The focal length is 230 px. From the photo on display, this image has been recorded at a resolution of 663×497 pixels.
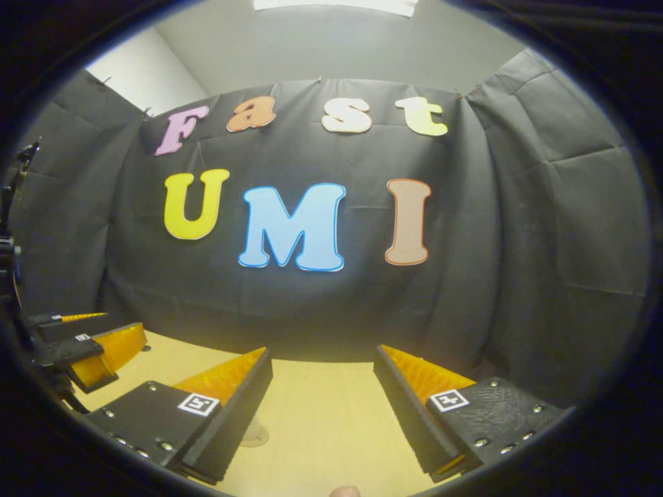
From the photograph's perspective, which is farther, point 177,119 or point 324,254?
point 177,119

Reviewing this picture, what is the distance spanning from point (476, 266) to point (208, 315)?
0.959 meters

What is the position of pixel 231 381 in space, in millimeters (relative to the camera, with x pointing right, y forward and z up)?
(-52, 89, -80)

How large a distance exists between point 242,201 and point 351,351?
0.696m

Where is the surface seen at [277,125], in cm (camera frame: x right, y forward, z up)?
(-21.8, 77.3, 57.9)

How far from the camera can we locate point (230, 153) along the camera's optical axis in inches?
30.00

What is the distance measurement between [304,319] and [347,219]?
0.386m

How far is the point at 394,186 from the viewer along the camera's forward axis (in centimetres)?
70.1

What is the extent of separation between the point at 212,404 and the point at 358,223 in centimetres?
66.7

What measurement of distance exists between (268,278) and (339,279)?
0.761 ft

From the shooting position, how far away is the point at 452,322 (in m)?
0.627

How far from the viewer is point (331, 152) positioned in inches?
29.10

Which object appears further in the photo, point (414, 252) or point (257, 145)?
point (257, 145)

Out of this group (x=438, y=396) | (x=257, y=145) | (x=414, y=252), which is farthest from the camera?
(x=257, y=145)

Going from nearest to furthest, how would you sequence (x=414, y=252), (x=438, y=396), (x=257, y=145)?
(x=438, y=396), (x=414, y=252), (x=257, y=145)

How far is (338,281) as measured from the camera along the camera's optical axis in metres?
0.672

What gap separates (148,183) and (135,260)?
415mm

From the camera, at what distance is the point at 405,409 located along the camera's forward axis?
0.075 m

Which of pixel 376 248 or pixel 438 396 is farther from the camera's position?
pixel 376 248

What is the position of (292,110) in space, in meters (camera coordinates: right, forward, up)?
(-0.161, 0.780, 0.685)

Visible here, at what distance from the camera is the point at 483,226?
25.45 inches

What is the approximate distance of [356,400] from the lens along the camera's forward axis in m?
0.410

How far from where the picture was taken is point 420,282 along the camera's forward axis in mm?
666
